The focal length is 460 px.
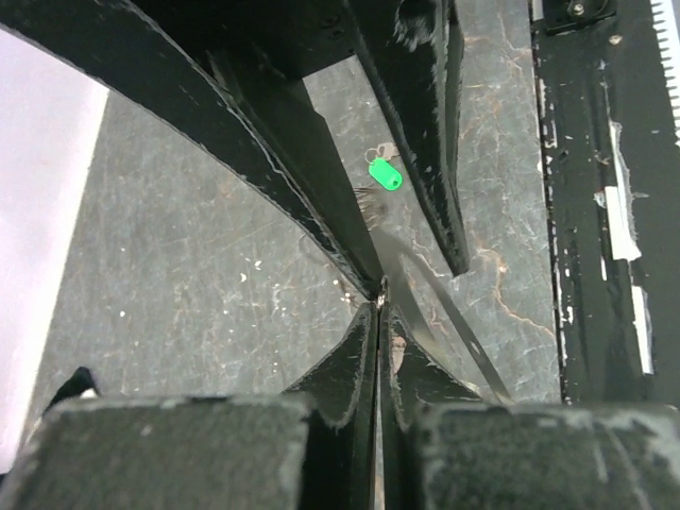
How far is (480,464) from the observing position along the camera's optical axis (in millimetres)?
30

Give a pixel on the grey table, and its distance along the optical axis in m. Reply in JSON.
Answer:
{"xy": [193, 276], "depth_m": 0.608}

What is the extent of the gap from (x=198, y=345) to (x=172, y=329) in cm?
5.0

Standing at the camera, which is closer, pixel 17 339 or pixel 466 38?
pixel 466 38

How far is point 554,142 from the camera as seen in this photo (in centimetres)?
43.2

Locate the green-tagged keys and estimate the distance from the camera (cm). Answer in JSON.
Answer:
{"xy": [386, 173], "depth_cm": 51.0}

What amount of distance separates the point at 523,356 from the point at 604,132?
225 mm

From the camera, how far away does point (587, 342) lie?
0.37 metres

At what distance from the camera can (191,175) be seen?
0.67 meters

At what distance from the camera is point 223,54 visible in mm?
102

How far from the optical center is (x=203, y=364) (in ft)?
1.83

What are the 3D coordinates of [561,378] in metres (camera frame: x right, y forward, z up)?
(0.187, 0.370, -0.105)

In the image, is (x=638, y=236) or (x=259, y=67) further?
(x=638, y=236)

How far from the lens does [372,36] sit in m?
0.09

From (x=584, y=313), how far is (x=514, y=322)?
6.0 cm

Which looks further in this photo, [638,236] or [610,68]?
[610,68]

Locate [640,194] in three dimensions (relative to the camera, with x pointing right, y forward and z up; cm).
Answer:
(26.4, 37.8, 5.3)

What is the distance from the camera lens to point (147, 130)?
0.75 m

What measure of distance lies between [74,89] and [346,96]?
525 mm
